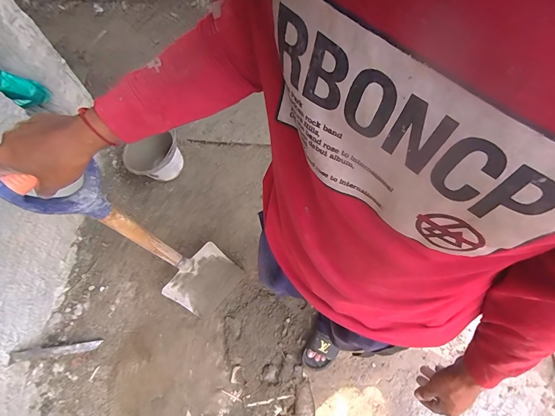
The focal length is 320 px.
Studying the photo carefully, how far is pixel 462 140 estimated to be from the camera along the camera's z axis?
0.17 m

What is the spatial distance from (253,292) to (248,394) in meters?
0.36

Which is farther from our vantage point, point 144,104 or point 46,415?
point 46,415

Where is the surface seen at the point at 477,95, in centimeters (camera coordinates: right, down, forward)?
(9.7, -5.4, 14.9)

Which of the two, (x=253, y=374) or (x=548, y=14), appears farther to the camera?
(x=253, y=374)

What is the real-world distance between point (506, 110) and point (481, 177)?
4.0 centimetres

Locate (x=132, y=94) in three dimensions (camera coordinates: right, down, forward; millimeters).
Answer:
(-165, -130, 385)

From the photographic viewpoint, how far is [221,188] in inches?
58.72

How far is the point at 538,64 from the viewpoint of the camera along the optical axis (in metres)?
0.13

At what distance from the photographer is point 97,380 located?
1.16 m

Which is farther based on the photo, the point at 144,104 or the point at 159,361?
the point at 159,361

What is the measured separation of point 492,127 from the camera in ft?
0.50

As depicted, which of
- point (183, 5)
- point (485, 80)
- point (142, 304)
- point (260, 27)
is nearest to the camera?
point (485, 80)

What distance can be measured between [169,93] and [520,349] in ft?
1.67

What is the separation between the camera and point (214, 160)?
1.54m

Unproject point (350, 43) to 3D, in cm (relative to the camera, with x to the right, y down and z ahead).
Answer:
(4.1, -9.1, 17.7)

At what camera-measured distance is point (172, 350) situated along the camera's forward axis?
1.20 metres

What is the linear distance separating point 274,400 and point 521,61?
1.24 metres

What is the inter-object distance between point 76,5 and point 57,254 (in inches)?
55.93

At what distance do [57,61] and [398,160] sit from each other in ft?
4.49

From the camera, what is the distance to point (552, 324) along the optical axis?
32.4 centimetres

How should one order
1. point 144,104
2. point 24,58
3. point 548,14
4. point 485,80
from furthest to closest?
point 24,58 → point 144,104 → point 485,80 → point 548,14

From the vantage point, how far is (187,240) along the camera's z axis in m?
1.36
